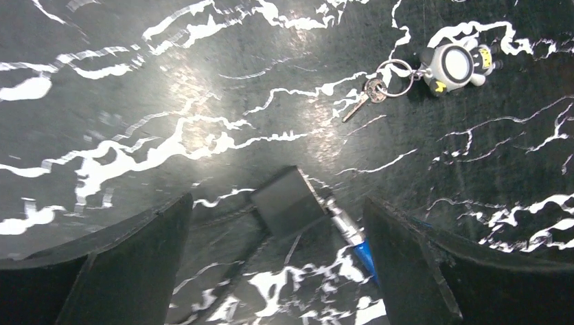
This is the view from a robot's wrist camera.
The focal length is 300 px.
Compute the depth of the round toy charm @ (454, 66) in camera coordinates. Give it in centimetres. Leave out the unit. 17.0
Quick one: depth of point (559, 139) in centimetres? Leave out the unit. 20.4
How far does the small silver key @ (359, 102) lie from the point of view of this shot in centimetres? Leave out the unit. 18.2
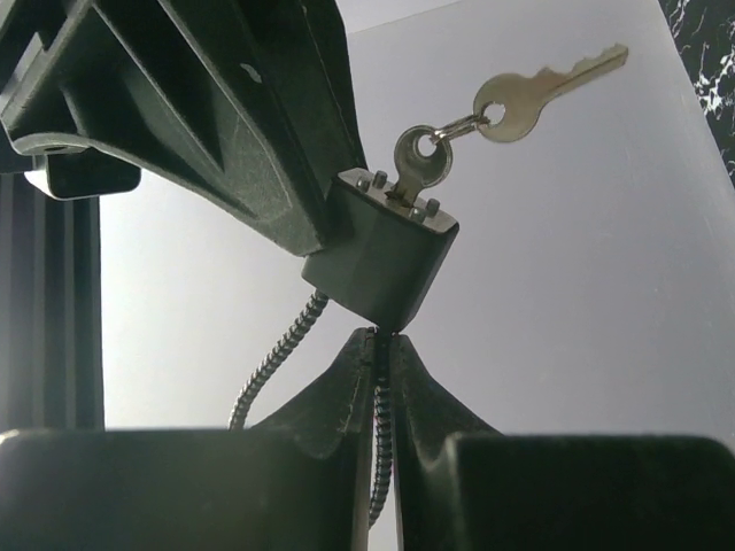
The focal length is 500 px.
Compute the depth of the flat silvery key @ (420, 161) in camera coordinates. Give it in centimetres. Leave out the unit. 13.4
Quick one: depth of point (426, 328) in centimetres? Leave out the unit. 70.3
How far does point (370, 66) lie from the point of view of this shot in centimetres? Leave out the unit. 82.6
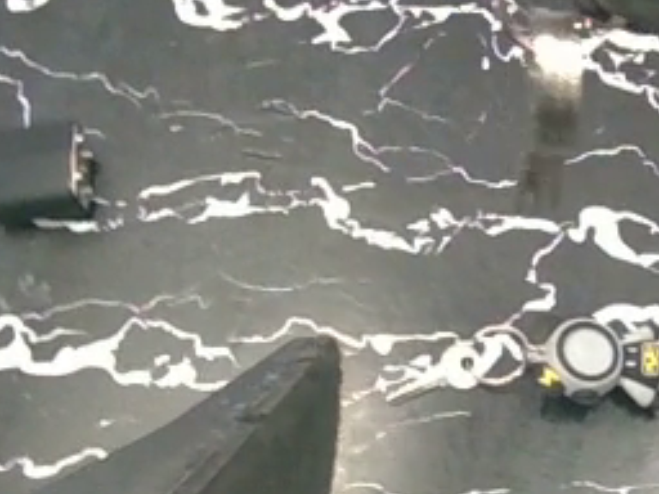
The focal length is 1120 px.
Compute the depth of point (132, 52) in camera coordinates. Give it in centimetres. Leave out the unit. 46.3
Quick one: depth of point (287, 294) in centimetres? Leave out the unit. 40.9
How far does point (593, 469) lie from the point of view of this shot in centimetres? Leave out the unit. 36.7
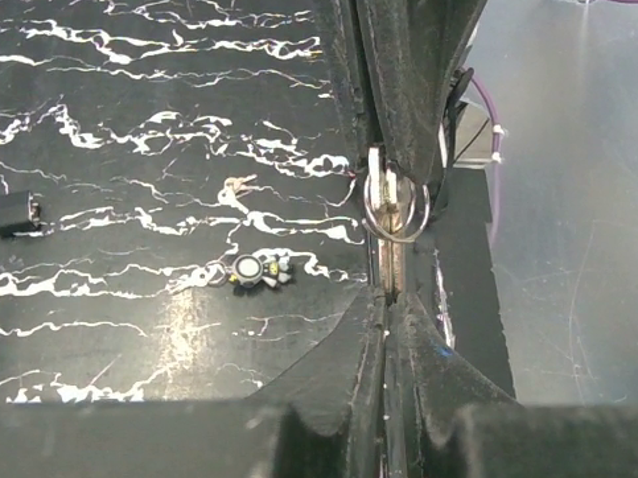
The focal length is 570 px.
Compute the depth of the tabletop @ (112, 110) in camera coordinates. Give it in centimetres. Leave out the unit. 59.9
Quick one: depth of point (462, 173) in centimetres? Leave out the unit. 58.9
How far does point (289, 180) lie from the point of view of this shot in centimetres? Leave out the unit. 57.3
